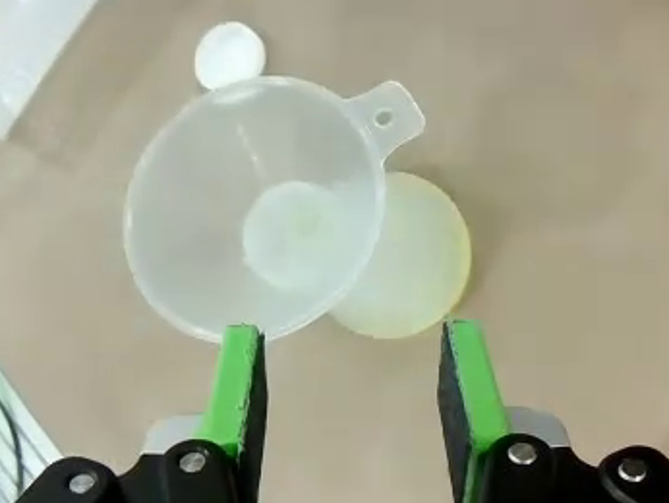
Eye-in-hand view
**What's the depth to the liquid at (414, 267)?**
roughly 16.3 in

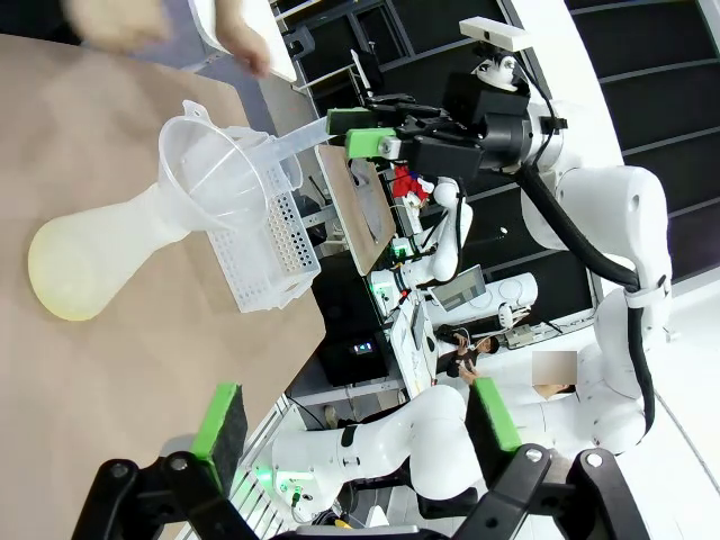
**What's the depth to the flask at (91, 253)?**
roughly 11.0 in

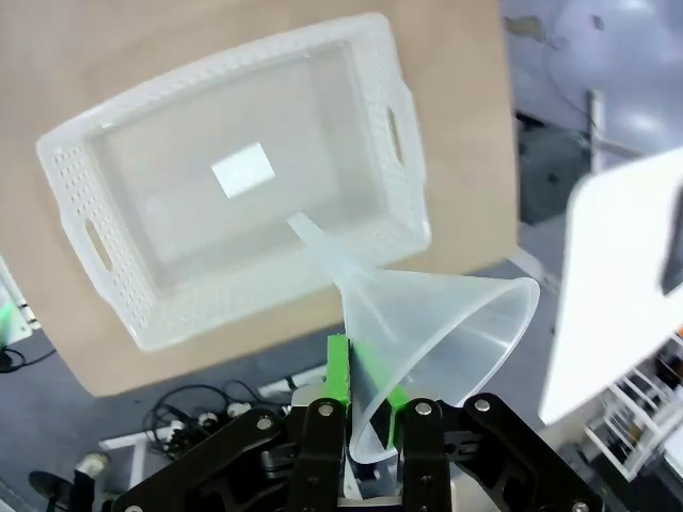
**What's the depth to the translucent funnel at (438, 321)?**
roughly 4.7 in

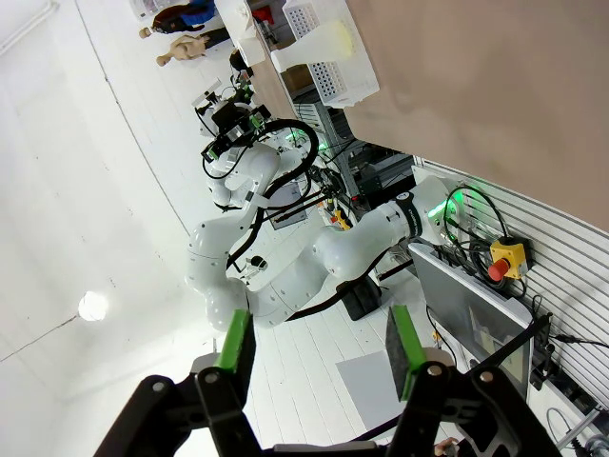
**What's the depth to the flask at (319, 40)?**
roughly 26.0 in

